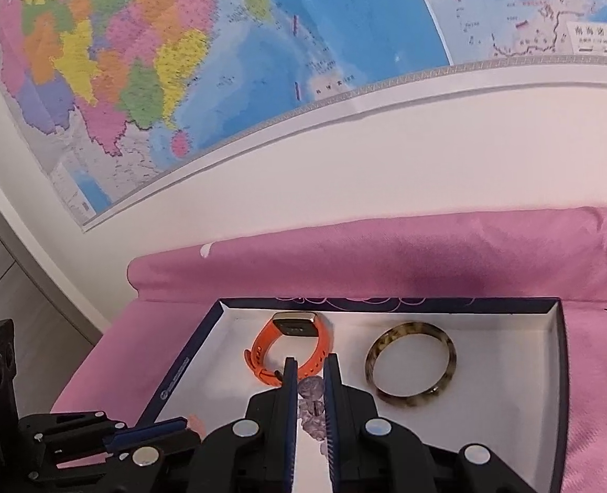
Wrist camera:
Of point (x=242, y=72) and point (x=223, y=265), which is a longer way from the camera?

point (x=223, y=265)

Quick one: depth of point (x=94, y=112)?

approx. 349mm

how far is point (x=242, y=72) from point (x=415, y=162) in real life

approx. 159mm

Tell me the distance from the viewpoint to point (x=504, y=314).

approx. 169mm

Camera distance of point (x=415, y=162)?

approx. 231mm

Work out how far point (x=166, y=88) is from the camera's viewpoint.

approx. 280mm

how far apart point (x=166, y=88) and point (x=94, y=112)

approx. 165mm

